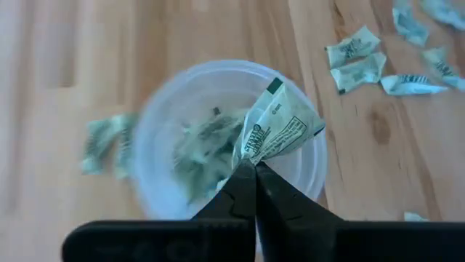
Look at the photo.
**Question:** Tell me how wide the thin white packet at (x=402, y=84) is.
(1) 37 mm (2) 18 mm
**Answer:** 2

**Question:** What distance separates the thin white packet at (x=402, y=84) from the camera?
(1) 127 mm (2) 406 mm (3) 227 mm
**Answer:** 3

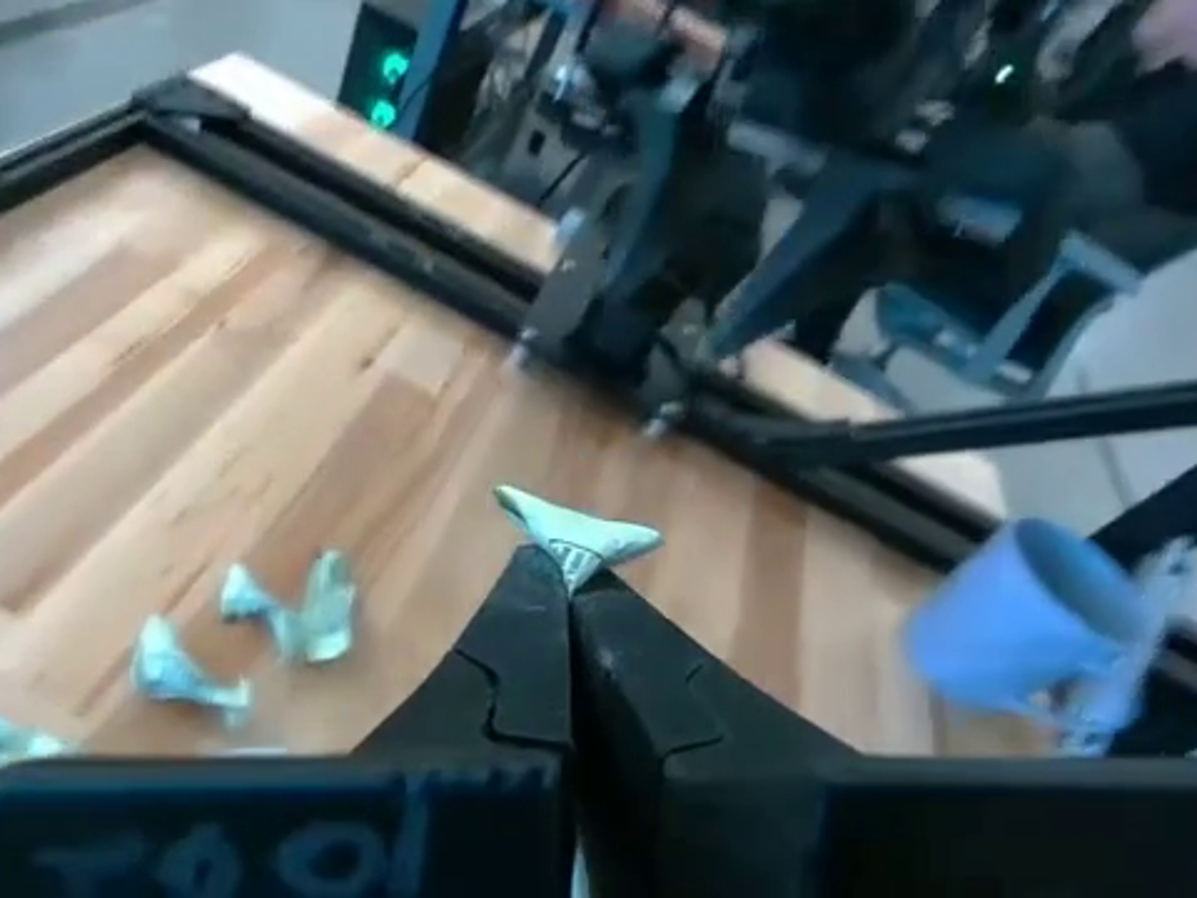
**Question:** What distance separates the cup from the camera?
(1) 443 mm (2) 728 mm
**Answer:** 1

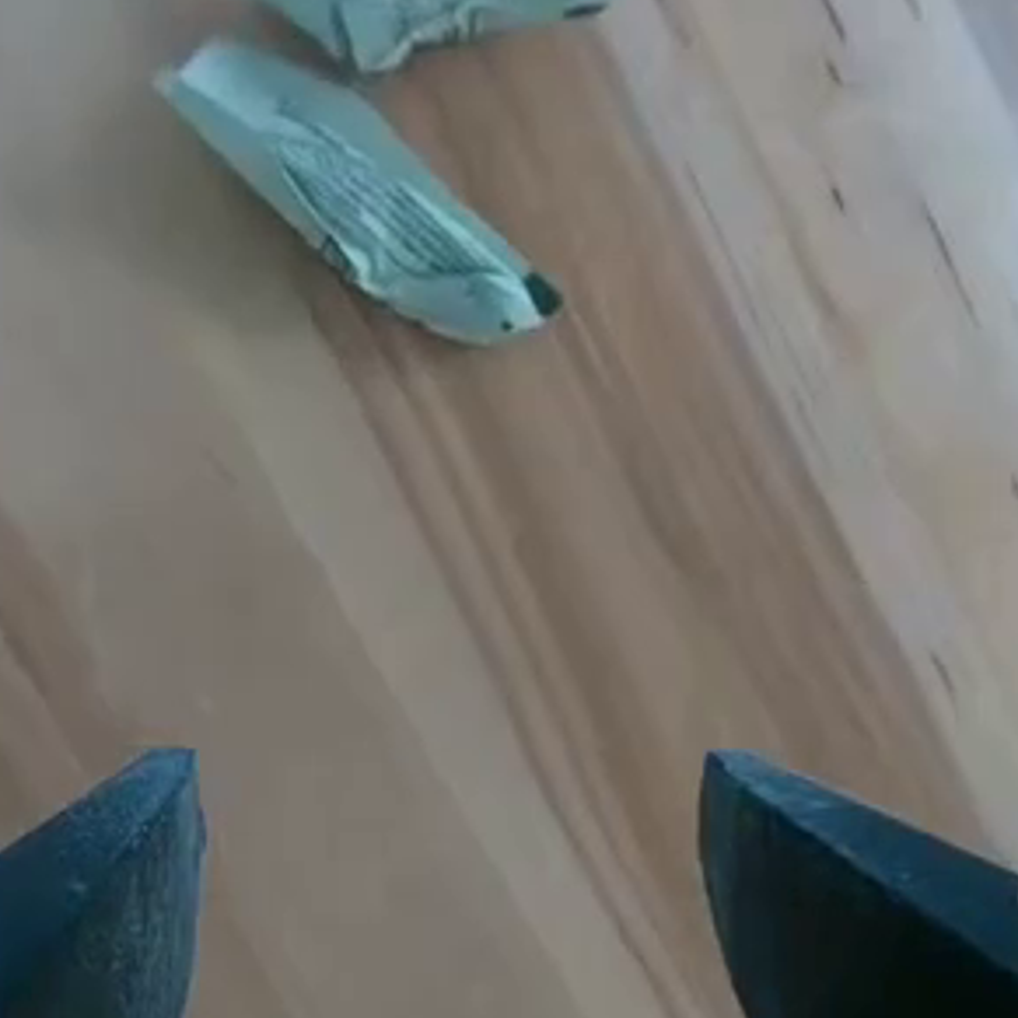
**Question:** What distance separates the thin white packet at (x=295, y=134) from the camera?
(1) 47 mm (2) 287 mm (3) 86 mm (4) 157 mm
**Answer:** 4

